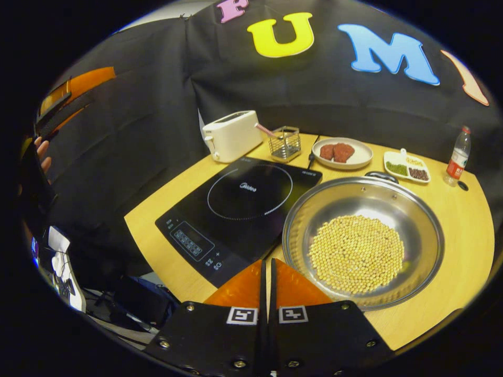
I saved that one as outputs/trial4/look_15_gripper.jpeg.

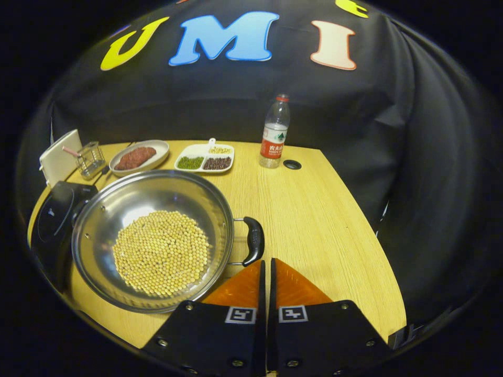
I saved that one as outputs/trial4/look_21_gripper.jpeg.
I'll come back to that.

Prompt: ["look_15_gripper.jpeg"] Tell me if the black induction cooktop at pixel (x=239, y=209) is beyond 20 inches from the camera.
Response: no

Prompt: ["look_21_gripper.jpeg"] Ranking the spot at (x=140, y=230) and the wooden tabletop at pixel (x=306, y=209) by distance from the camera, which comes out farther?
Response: the wooden tabletop at pixel (x=306, y=209)

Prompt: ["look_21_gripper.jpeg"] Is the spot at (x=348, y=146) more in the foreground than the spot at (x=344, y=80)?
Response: no

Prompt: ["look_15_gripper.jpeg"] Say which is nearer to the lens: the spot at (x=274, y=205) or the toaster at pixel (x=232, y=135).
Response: the spot at (x=274, y=205)

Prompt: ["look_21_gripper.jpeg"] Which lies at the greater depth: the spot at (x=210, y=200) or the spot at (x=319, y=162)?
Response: the spot at (x=319, y=162)

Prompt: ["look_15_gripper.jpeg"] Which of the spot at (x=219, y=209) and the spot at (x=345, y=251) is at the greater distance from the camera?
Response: the spot at (x=219, y=209)

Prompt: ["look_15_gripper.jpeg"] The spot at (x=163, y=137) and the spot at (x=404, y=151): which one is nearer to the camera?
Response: the spot at (x=404, y=151)

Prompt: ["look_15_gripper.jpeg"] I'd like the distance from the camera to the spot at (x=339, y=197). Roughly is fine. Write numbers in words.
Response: twelve inches

